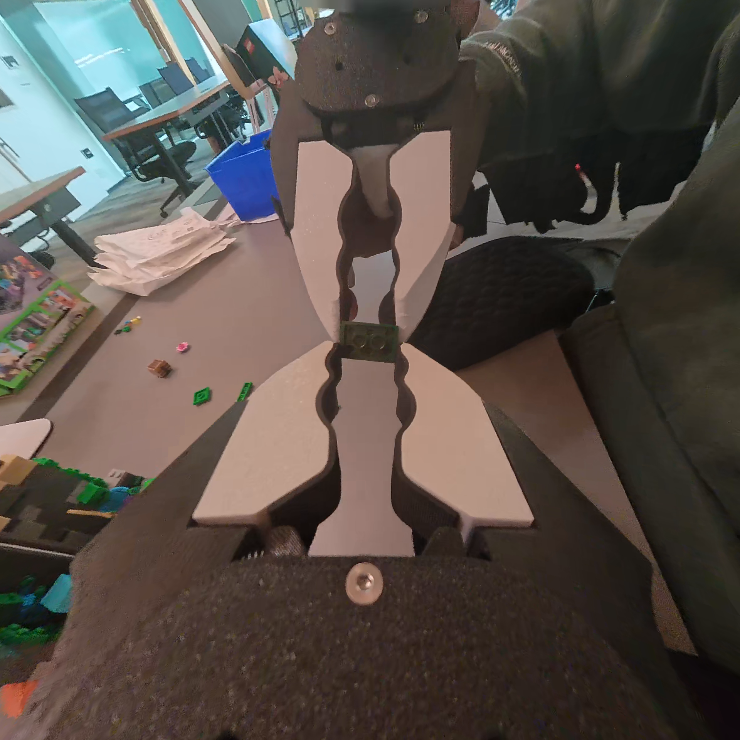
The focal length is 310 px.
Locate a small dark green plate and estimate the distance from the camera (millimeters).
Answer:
(369, 341), 132 millimeters

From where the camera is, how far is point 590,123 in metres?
0.264

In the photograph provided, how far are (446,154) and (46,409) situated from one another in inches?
20.41

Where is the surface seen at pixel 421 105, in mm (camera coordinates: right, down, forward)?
(22, -114, 134)

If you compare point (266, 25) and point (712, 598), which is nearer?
point (712, 598)

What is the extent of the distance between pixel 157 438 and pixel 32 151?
20.073ft

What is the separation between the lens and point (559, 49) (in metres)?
0.226

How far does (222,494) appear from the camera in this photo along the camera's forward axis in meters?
0.066

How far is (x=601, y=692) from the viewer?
3.9 cm

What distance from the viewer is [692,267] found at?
0.172m

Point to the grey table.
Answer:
(240, 320)

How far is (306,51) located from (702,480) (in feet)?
0.895

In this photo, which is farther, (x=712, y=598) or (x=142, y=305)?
(x=142, y=305)

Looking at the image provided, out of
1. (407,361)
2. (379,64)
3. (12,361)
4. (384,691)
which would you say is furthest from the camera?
(12,361)

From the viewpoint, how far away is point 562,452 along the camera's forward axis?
19.9 centimetres

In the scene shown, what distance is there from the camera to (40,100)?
408.5 cm

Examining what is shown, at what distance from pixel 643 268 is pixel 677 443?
4.38 inches

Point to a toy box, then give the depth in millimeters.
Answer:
[36,332], 455 millimeters

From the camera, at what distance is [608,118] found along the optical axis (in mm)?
262

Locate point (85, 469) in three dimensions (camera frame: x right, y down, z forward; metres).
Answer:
(-0.275, 0.096, 0.300)
